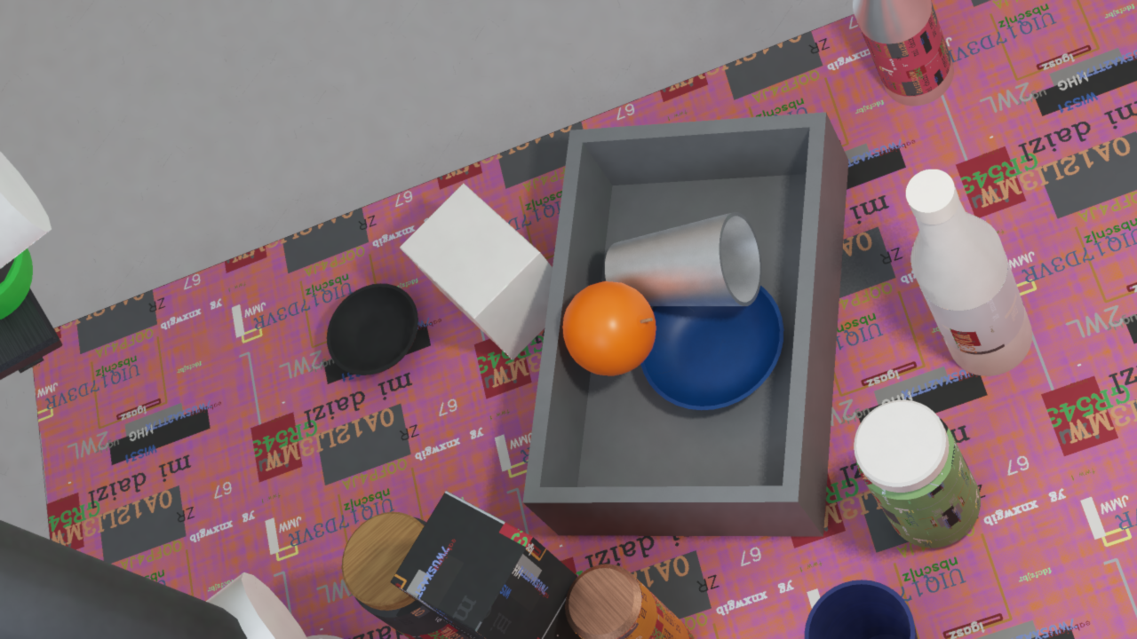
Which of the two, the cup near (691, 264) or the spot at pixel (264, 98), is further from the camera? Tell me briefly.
The spot at pixel (264, 98) is deeper.

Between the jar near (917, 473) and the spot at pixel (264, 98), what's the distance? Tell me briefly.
roughly 1.83 m

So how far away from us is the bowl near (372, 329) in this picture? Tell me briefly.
1.65 m, roughly.

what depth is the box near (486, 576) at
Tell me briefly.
Looks like 1.29 m.

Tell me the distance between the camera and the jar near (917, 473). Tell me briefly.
Roughly 1.31 m from the viewpoint.

